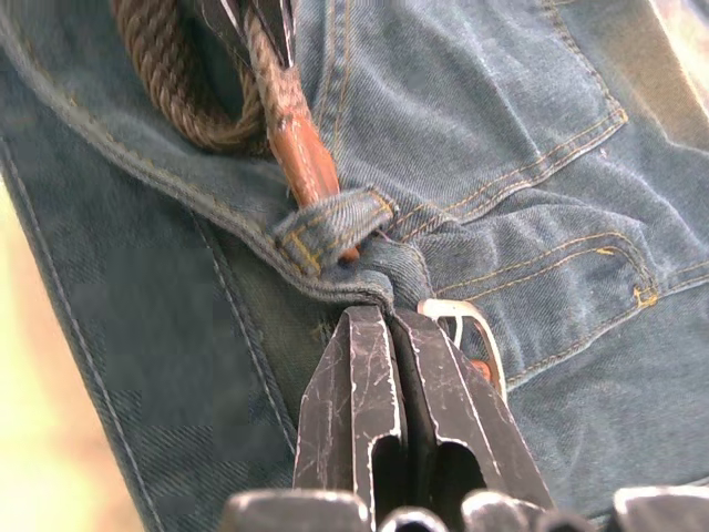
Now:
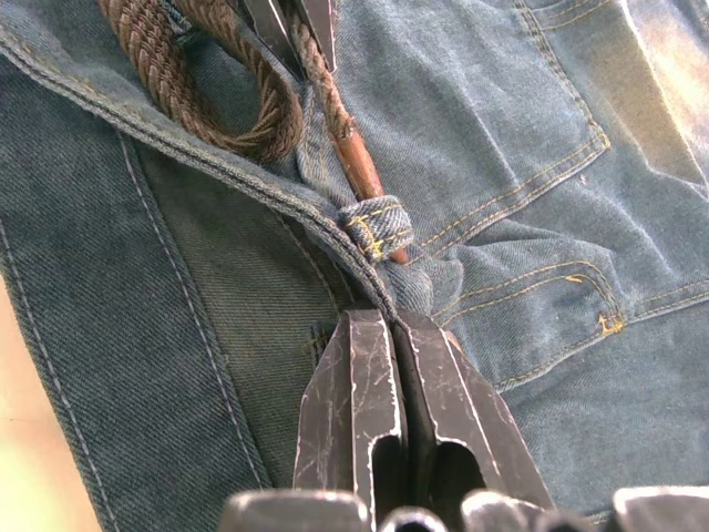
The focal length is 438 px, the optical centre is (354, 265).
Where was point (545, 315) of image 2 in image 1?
[579, 289]
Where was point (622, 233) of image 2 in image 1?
[648, 204]
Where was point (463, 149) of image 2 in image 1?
[485, 121]
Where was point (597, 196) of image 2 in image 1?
[619, 169]
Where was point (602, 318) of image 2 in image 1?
[636, 291]
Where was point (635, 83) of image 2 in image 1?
[651, 55]
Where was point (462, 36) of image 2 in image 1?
[476, 9]
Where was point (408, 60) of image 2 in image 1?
[424, 30]
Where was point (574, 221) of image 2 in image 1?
[599, 193]
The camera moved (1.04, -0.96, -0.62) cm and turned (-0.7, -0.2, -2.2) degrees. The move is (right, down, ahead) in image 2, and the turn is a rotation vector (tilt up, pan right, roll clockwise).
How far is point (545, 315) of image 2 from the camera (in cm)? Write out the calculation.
In image 1: (579, 289)
Lens distortion: small
Without the rotation = (579, 289) rotated by (0.7, 0.2, 2.2) degrees = (580, 292)
Shift in x = 580 - 545 = 35 px
Pixels from centre = 580 - 354 = 226 px
Depth = (focal length · move right - pixels from centre · move ahead) / shift = (438 · 1.04 - 226 · (-0.62)) / 35 = (455.52 - (-140.12)) / 35 = 595.64 / 35 = 17.0 cm
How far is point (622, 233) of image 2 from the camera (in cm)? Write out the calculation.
In image 1: (648, 204)
Lens distortion: small
Without the rotation = (648, 204) rotated by (0.7, 0.2, 2.2) degrees = (653, 210)
Shift in x = 653 - 622 = 31 px
Pixels from centre = 653 - 354 = 299 px
Depth = (focal length · move right - pixels from centre · move ahead) / shift = (438 · 1.04 - 299 · (-0.62)) / 31 = (455.52 - (-185.38)) / 31 = 640.9 / 31 = 20.7 cm
